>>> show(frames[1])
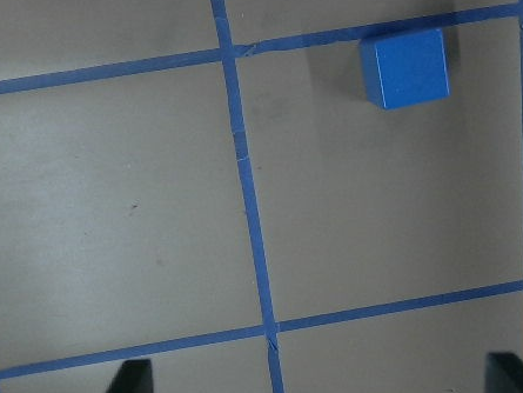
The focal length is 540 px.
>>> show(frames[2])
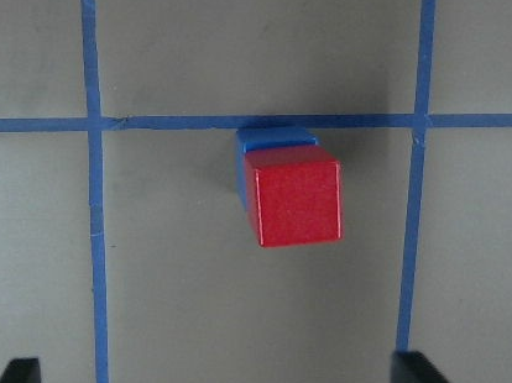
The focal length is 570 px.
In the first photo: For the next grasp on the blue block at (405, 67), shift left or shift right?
Right

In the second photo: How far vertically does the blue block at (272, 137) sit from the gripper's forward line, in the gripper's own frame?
Up 5.3cm

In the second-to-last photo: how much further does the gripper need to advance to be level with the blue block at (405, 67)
Around 23.2cm

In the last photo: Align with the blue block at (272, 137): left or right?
Right

